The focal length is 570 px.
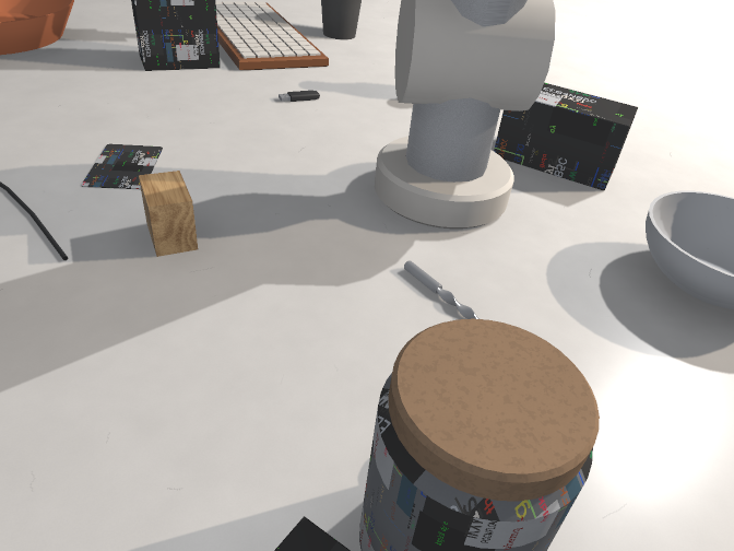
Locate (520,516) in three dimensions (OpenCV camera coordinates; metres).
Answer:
(0.053, 0.083, 0.194)

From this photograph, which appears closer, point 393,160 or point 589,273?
point 589,273

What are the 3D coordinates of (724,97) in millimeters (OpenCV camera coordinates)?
(574, -285, 901)

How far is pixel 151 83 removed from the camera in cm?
72.4

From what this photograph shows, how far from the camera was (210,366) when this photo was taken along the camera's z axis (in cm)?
36.7

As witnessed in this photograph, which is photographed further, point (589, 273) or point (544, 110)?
point (544, 110)

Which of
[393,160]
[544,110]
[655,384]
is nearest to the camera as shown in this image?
[655,384]

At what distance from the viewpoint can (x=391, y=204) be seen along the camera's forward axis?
20.80 inches

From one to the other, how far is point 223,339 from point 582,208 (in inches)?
15.03

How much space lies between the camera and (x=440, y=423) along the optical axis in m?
0.199

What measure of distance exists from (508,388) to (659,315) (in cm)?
29.3

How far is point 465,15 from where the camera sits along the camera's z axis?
0.429m

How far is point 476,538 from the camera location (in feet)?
0.662

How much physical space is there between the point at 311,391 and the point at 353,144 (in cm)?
35.7

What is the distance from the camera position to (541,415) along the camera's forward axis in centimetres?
20.6

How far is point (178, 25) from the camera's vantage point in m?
0.738

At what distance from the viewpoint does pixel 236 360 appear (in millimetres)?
373

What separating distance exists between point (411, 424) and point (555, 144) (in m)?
0.487

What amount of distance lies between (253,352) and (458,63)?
26.5 cm

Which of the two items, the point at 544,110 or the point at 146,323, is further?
the point at 544,110

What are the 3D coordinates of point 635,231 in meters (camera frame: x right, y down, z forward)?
(0.260, -0.043, 0.546)

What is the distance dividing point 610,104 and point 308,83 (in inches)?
15.22

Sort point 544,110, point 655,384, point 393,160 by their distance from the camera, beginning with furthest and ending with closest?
1. point 544,110
2. point 393,160
3. point 655,384
